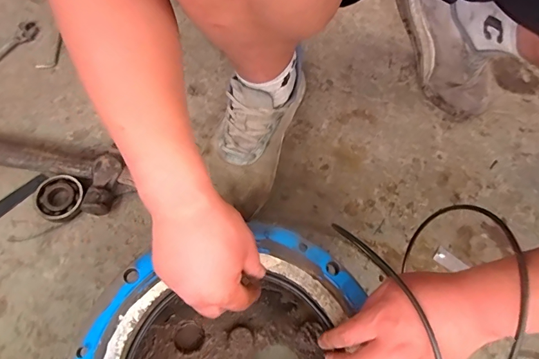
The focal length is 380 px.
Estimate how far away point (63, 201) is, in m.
0.581
